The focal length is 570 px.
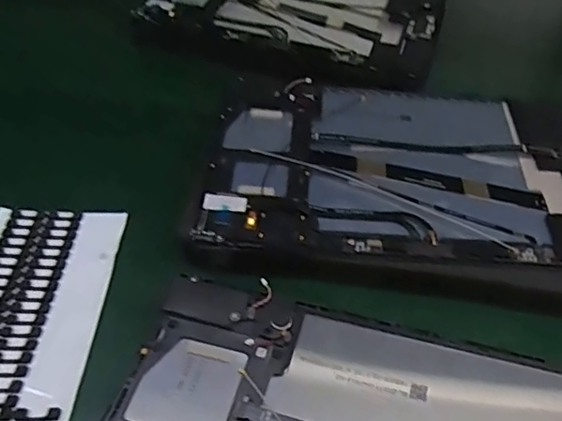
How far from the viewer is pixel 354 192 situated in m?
0.328

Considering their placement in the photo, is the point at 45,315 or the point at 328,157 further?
the point at 328,157

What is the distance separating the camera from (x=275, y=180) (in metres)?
0.333

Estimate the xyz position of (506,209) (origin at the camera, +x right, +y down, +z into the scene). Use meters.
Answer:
(0.131, -0.001, 0.323)

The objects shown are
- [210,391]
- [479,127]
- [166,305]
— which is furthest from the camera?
[479,127]

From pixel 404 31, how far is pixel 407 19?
0.065ft

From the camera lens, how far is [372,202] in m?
0.323

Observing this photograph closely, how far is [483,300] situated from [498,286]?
1.1 centimetres

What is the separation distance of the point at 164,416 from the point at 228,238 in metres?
0.096

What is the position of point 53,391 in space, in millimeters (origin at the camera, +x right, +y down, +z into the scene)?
(-105, 84, 270)

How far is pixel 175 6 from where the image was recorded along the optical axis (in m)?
0.484

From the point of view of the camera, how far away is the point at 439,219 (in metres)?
0.314

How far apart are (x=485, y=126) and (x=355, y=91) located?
92 millimetres

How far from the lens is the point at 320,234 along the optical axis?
304mm

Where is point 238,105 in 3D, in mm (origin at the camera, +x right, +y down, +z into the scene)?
(-28, -70, 379)

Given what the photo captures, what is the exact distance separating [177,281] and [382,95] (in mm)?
203

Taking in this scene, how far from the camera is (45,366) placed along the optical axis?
27.9 cm

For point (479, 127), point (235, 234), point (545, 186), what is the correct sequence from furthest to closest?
point (479, 127) → point (545, 186) → point (235, 234)

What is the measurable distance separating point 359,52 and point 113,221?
236mm

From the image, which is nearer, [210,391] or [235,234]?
[210,391]

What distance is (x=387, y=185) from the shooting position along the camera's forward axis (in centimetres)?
33.3

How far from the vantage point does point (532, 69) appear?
3.214 feet

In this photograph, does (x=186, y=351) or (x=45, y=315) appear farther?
(x=45, y=315)
